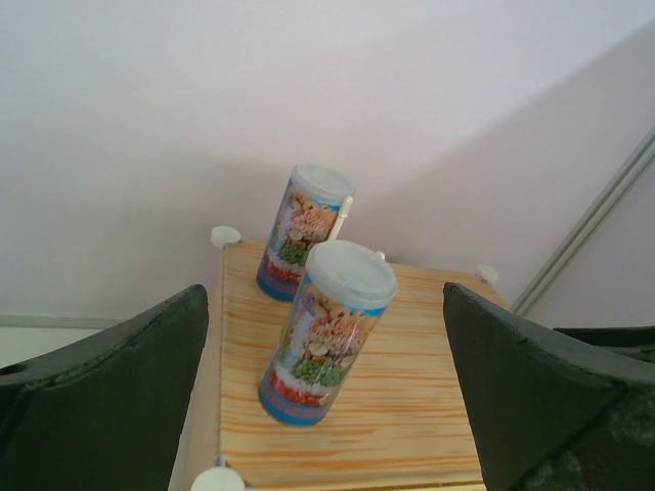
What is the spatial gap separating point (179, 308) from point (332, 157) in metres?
0.540

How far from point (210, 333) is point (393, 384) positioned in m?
0.196

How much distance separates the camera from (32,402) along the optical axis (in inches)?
2.37

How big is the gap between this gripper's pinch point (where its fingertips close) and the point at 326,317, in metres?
0.118

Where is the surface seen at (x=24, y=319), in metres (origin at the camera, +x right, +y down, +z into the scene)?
(-0.519, 0.125, 0.667)

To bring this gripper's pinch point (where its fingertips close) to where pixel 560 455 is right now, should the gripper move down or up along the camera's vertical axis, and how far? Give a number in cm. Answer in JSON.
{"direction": "down", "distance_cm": 2.2}

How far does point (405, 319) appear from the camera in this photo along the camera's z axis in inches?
19.02

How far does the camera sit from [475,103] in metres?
0.637

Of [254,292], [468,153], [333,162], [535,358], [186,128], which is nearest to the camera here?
[535,358]

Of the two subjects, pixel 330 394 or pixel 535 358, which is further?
pixel 330 394

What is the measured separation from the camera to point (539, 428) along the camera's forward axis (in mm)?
84

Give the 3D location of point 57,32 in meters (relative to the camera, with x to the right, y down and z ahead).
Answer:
(-0.313, -0.246, 0.453)

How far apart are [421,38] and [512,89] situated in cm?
18.9

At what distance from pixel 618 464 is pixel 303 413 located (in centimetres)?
27.3

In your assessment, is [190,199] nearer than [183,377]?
No

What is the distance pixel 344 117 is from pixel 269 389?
424 mm

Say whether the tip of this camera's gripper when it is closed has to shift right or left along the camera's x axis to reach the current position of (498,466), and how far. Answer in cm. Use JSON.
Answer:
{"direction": "right", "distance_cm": 4.7}

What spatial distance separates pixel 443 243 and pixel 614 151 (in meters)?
0.373

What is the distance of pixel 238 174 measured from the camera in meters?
0.613

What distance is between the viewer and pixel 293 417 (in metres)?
0.313

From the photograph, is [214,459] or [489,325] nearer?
[489,325]

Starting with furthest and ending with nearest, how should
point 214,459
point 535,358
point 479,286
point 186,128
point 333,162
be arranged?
point 333,162, point 479,286, point 186,128, point 214,459, point 535,358

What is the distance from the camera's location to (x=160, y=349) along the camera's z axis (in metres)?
0.106

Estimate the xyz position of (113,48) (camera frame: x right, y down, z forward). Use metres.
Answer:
(-0.262, -0.238, 0.475)

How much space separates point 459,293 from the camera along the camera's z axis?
0.135m

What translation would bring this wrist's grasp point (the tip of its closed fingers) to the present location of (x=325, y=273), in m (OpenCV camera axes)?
(-0.001, -0.001, 0.111)

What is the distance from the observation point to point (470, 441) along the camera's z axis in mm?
362
